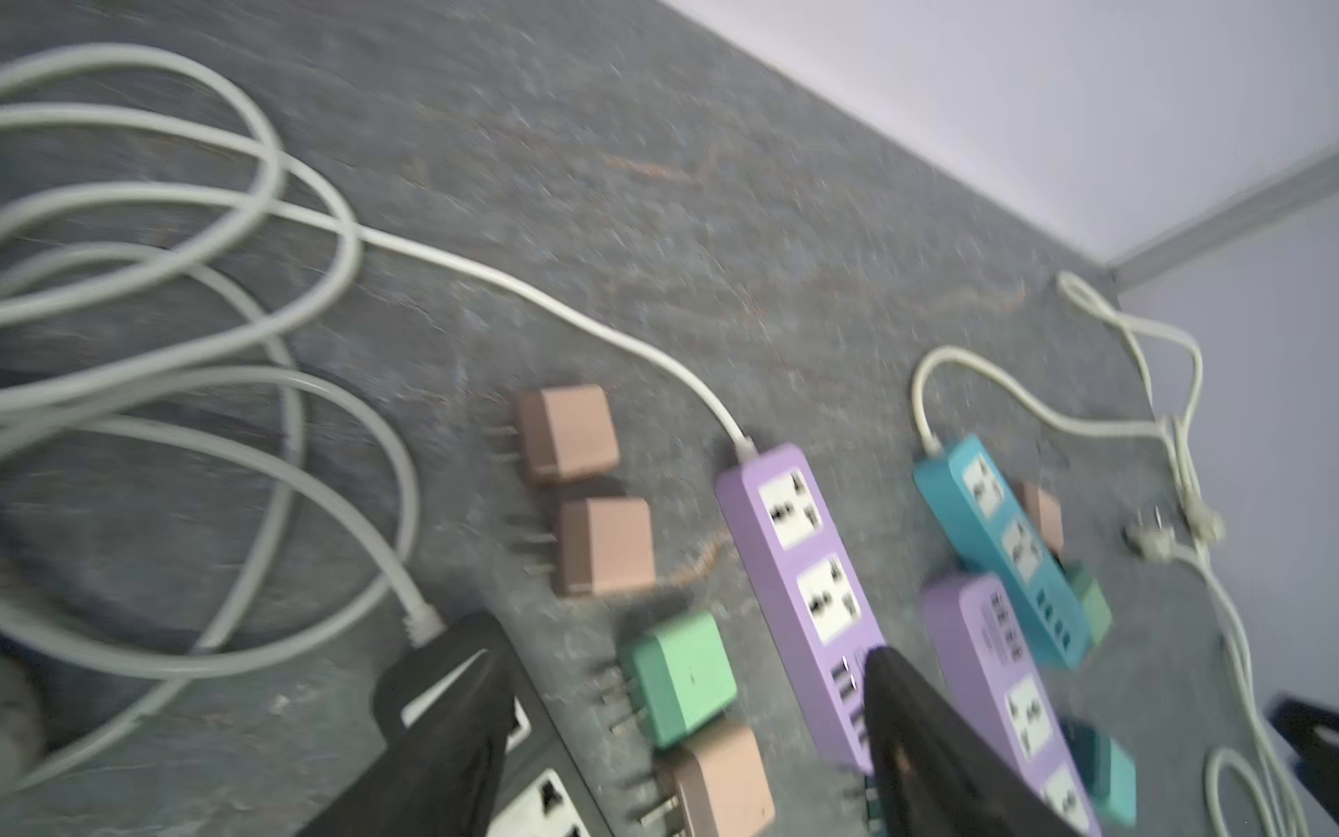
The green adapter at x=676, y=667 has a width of 0.05m.
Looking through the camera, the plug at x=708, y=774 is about 0.21m away.
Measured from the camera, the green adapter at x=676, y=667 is 0.22m away.
